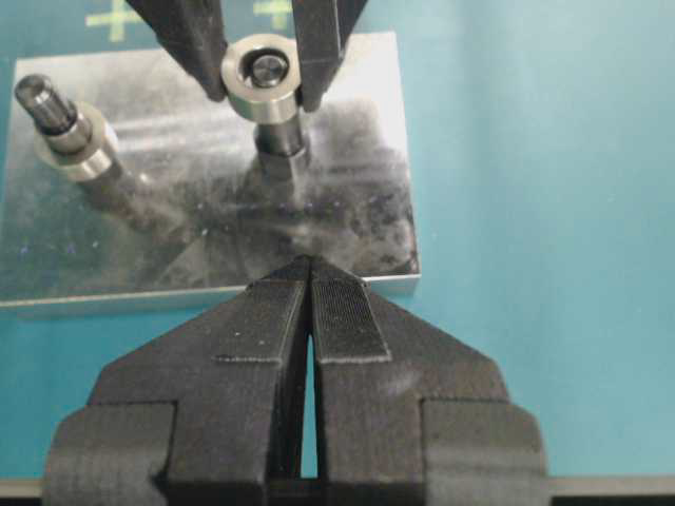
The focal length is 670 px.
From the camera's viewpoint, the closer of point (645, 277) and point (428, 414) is point (428, 414).
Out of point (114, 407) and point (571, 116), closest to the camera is point (114, 407).
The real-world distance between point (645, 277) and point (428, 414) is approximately 19.7 cm.
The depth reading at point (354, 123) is 24.8 cm.
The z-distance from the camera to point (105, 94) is 25.5 cm.
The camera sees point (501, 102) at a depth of 27.1 cm.
